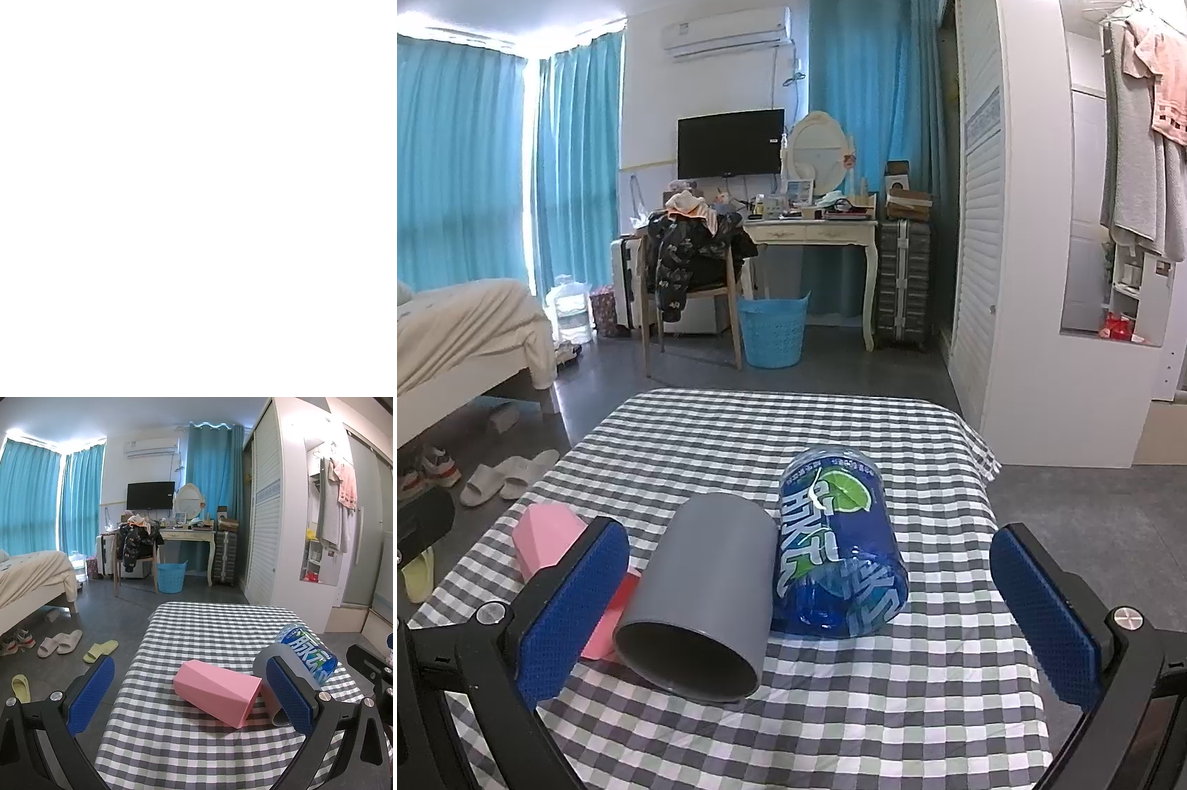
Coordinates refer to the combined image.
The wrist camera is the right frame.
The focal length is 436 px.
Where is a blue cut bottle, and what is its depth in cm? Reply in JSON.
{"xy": [837, 547], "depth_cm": 19.5}
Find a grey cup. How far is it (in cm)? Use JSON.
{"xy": [700, 604], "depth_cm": 16.3}
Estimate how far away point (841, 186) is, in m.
2.352
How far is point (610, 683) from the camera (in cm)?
17.7
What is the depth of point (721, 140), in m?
2.369
